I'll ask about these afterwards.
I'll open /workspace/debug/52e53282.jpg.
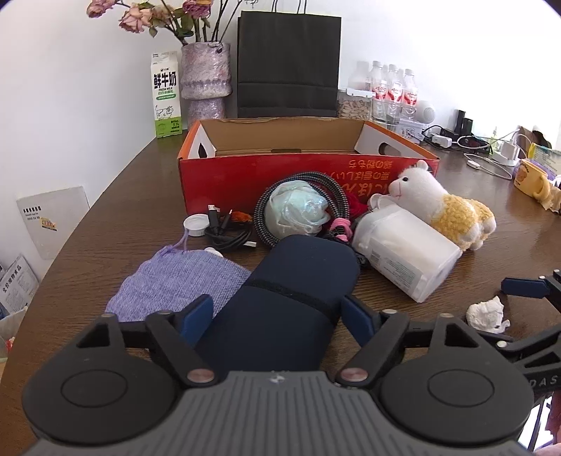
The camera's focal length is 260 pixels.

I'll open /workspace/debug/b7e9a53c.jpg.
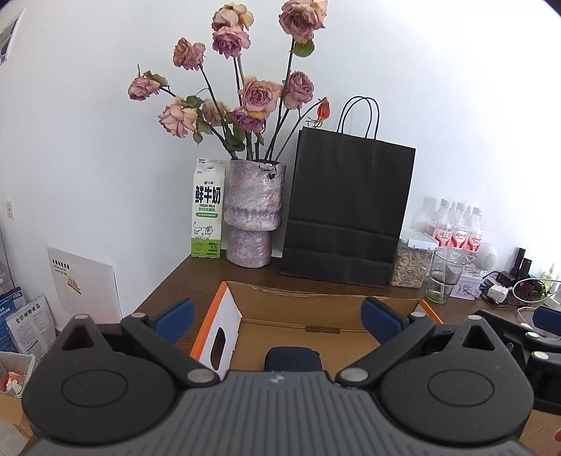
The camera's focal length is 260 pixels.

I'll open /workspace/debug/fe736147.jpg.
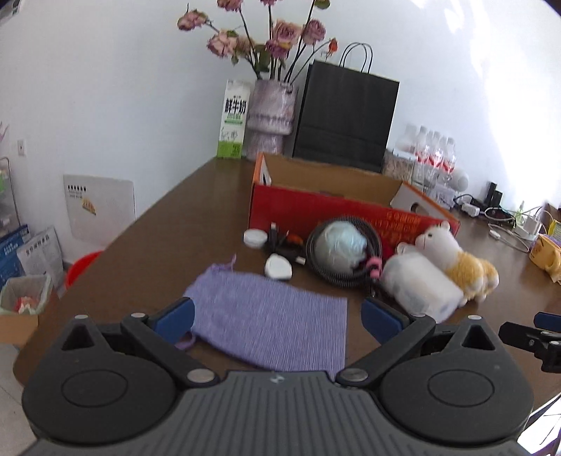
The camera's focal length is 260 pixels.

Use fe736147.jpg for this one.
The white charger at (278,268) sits 0.272 m from the camera.
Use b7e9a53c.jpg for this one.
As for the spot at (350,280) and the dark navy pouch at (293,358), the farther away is the spot at (350,280).
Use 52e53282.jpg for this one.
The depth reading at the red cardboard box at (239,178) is 0.259 m.
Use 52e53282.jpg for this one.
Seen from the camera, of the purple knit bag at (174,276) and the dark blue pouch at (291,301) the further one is the purple knit bag.
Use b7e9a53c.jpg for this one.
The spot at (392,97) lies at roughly 0.551 m from the camera.
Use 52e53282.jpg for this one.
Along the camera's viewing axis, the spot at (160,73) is 0.518 m out.
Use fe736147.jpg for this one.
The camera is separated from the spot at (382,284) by 0.273 m.
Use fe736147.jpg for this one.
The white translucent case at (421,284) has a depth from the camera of 0.239 m.
